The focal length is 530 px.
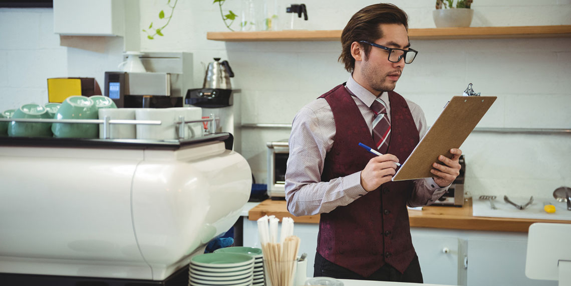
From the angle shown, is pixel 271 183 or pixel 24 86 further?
pixel 24 86

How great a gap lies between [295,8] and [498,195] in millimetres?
1556

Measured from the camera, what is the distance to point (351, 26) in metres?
1.85

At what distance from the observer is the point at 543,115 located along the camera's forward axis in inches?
116

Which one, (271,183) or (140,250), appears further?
(271,183)

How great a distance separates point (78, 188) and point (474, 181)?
2470mm

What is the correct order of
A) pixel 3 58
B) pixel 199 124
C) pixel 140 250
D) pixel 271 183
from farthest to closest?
pixel 3 58 → pixel 271 183 → pixel 199 124 → pixel 140 250

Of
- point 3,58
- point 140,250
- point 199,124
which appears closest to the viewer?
point 140,250

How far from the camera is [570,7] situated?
2879 mm

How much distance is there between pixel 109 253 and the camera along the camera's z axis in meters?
1.09

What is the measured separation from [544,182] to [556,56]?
27.3 inches

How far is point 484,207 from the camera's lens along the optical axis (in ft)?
8.66

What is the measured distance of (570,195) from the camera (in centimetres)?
270

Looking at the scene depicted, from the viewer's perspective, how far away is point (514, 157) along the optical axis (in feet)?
9.83

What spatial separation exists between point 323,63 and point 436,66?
654mm

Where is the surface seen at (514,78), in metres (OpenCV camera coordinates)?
(1.28, -0.36, 2.96)

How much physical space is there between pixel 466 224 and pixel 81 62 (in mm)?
2437

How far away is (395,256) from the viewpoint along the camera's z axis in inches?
67.3

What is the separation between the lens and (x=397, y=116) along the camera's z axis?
182 centimetres

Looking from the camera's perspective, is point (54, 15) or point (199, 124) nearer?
point (199, 124)

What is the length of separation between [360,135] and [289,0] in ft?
5.50

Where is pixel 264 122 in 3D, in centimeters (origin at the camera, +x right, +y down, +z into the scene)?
(-13, -13, 330)

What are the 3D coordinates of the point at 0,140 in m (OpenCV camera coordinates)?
(-0.64, -0.01, 1.19)
